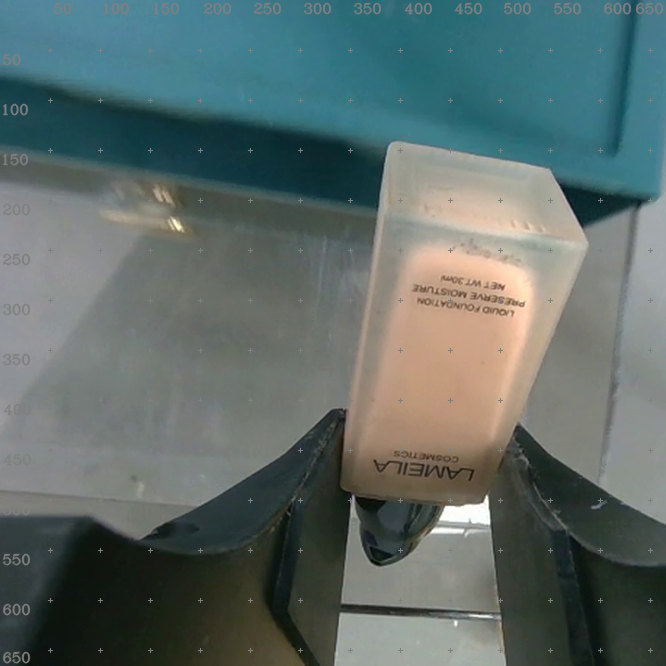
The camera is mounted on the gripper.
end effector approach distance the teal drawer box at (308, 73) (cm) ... 6.2
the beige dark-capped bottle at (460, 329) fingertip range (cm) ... 5.6
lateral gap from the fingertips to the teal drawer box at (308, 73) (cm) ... 2.8 left
